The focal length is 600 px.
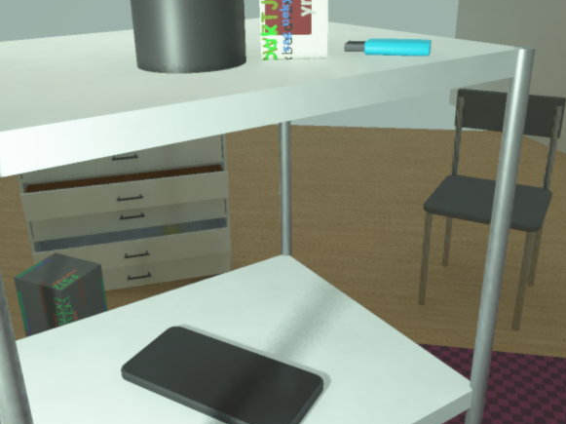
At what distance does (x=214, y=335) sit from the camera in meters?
0.511

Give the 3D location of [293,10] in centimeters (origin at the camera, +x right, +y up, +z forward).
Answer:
(0.6, 10.9, 31.8)

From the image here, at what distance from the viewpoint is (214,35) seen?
29.5 centimetres

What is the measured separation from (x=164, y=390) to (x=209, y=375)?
3.5 cm

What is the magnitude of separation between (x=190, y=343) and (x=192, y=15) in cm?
28.8

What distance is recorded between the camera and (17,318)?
8.251 feet

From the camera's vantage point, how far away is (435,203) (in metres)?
2.420

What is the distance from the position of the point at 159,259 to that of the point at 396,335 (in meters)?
2.222

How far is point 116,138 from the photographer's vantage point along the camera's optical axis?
0.756ft

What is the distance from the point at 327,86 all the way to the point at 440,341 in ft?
7.288

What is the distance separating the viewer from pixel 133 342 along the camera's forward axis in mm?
503

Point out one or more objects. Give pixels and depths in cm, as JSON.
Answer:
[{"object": "phone", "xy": [226, 382], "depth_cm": 44.5}, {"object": "USB stick", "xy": [391, 47], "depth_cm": 33.0}, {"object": "box", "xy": [293, 10], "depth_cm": 31.8}]

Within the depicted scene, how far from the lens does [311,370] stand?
46.9cm

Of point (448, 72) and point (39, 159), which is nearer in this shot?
point (39, 159)

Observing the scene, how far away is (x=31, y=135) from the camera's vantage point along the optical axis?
0.212 metres

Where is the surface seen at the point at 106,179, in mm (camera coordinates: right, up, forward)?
(-769, 140, 2576)
